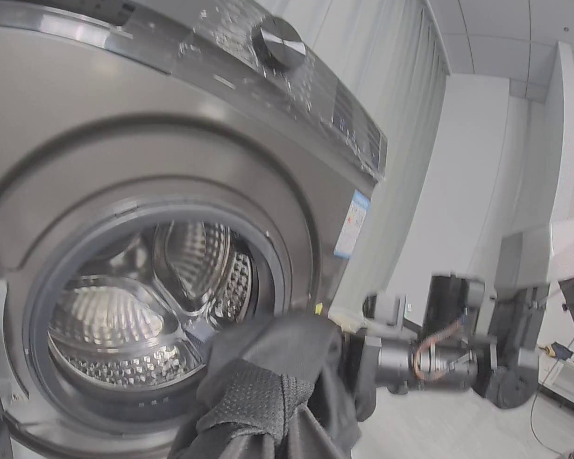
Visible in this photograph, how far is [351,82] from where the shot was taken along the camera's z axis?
115.1 cm

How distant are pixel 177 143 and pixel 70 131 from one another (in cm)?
8.8

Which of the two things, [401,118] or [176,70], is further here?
[401,118]

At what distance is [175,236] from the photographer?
50.7 centimetres

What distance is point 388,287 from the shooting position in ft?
7.788

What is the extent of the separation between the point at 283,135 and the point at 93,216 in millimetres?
200

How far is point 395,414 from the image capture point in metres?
0.830

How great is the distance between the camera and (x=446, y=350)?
192 mm

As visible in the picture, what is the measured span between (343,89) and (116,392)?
540 mm

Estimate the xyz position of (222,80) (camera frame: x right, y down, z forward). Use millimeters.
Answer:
(-55, -134, 199)

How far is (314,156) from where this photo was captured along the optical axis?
0.304 m

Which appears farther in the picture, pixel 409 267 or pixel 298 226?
pixel 409 267

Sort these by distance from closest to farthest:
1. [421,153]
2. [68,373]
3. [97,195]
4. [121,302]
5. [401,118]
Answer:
[97,195] → [68,373] → [121,302] → [401,118] → [421,153]

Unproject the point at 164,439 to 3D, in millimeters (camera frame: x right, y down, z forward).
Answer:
(-180, 300, 244)

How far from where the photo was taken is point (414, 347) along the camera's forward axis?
0.631 feet

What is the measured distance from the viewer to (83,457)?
15.7 cm

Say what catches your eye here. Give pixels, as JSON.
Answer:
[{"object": "black cloth", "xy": [267, 384]}]

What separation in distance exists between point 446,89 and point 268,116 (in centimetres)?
321.8
